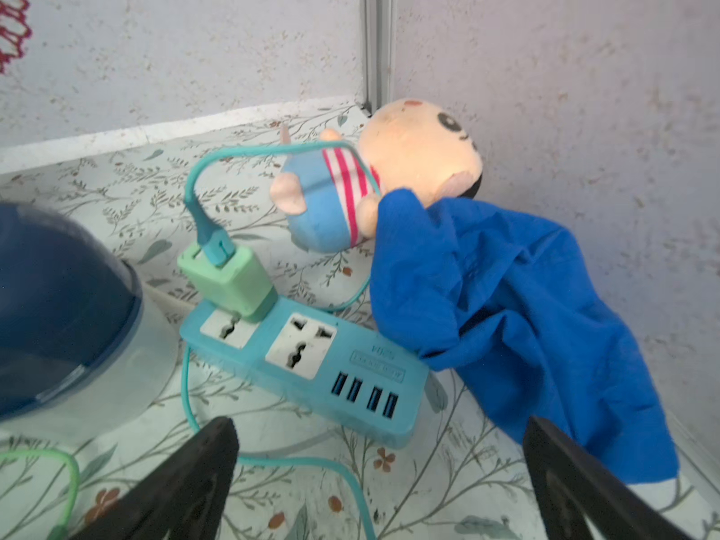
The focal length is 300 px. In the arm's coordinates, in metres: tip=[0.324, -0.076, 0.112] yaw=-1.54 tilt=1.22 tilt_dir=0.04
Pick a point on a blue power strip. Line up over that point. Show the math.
Blue power strip: at (308, 369)
Where the gripper would land: (385, 493)
Gap right in the image ≈ -0.045 m
Gap up in the image ≈ 0.051 m
Image right, in the arm's axes = (cos(yaw), sin(yaw)) = (cos(-1.54), sin(-1.54)) = (0.031, -1.000)
Image up, in the arm's axes = (-sin(yaw), cos(yaw)) = (1.000, 0.031)
Move = gap right * image right + gap up * image up = -0.045 * (0.031, -1.000) + 0.051 * (1.000, 0.031) = (0.050, 0.047) m
New position = tip + move = (0.324, -0.076) + (0.050, 0.047) = (0.374, -0.029) m
Distance to move = sqrt(0.050^2 + 0.047^2) = 0.069 m
Lined up before moving (within 0.02 m)? 0.069 >= 0.02, so no
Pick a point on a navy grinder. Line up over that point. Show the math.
Navy grinder: at (32, 304)
Where the gripper would land: (385, 493)
Gap right in the image ≈ -0.145 m
Gap up in the image ≈ 0.044 m
Image right, in the arm's axes = (cos(yaw), sin(yaw)) = (cos(-1.54), sin(-1.54)) = (0.031, -1.000)
Image up, in the arm's axes = (-sin(yaw), cos(yaw)) = (1.000, 0.031)
Move = gap right * image right + gap up * image up = -0.145 * (0.031, -1.000) + 0.044 * (1.000, 0.031) = (0.040, 0.146) m
New position = tip + move = (0.324, -0.076) + (0.040, 0.146) = (0.364, 0.070) m
Distance to move = sqrt(0.040^2 + 0.146^2) = 0.151 m
Lined up before moving (within 0.02 m)? 0.151 >= 0.02, so no
